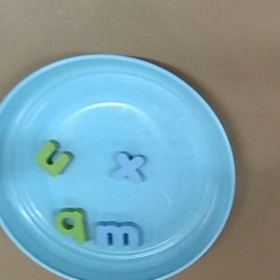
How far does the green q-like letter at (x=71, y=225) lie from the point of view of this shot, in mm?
392 millimetres, roughly.
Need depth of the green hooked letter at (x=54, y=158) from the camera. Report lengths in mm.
Around 377 millimetres.
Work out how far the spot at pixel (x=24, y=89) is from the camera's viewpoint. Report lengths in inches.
The spot at pixel (x=24, y=89) sits about 13.6 inches away.
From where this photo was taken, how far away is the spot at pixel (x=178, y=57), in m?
I'd estimate 0.349 metres.
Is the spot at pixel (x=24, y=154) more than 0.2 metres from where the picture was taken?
yes
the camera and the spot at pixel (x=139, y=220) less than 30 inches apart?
yes
